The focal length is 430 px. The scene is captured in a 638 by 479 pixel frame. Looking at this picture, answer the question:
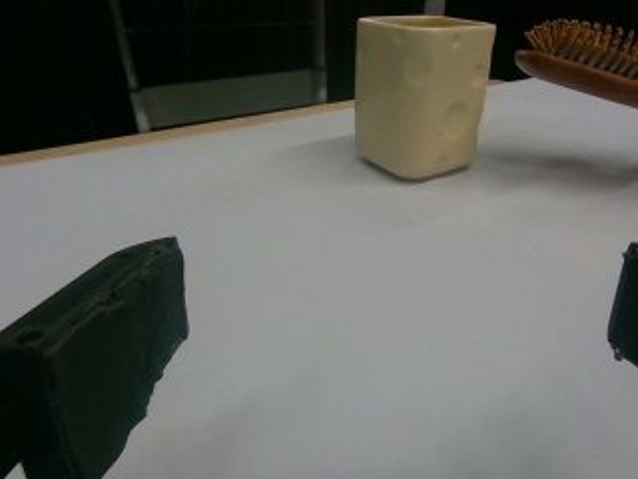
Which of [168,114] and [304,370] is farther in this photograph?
[168,114]

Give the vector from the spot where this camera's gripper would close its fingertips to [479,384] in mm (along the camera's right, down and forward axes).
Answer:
(46, 52, 59)

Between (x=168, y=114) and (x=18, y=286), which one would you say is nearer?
(x=18, y=286)

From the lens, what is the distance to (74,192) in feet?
1.10

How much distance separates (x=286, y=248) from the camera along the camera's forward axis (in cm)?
26.3

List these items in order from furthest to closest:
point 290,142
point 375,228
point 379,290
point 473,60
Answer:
point 290,142, point 473,60, point 375,228, point 379,290

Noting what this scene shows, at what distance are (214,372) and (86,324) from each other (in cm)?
12.7

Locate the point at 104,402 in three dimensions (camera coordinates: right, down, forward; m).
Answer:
(-0.033, 0.025, 0.069)

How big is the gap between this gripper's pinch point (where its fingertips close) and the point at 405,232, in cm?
16.6

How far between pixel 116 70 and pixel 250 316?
1.64 m

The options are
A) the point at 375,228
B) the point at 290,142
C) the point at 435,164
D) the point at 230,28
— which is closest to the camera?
the point at 375,228

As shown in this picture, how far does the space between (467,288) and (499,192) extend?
0.425ft

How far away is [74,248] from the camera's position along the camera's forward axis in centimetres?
26.9

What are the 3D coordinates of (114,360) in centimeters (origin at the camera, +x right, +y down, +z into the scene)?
(-3.2, 1.9, 7.2)

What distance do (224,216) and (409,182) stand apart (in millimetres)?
144

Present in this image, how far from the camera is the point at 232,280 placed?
237 mm

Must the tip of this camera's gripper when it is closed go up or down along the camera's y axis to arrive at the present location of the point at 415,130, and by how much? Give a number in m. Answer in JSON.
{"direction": "up", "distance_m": 0.087}

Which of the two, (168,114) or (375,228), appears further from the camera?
(168,114)

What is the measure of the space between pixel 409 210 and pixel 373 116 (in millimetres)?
85

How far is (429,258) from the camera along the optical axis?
0.816 feet

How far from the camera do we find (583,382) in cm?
16.9

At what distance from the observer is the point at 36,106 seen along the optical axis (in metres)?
1.54

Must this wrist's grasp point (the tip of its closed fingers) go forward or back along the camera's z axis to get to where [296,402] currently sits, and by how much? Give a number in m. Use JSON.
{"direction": "forward", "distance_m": 0.057}

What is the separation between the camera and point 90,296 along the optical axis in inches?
2.76

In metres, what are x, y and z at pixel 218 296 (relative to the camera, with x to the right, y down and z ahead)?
(-0.051, 0.029, 0.226)

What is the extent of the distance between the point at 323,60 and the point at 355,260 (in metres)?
1.79

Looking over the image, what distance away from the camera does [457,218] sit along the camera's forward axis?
289mm
